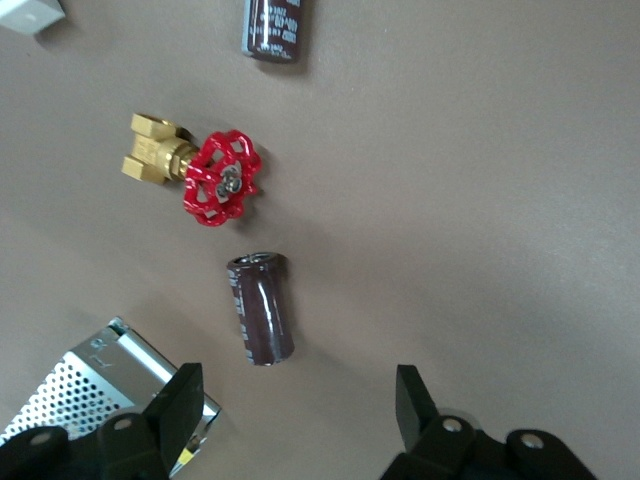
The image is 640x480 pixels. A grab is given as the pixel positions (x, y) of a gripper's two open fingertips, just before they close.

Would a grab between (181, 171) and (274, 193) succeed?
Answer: Yes

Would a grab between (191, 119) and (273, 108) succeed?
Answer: No

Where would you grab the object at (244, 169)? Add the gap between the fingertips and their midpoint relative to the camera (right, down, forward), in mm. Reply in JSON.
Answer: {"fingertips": [[175, 161], [282, 190]], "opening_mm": 62, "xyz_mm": [-51, -37, 211]}

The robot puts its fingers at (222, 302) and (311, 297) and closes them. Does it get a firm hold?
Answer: Yes

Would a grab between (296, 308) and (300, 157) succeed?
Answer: No

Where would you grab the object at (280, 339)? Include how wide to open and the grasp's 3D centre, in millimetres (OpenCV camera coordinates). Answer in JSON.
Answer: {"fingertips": [[231, 307], [303, 297]], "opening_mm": 47, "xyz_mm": [-34, 36, 238]}

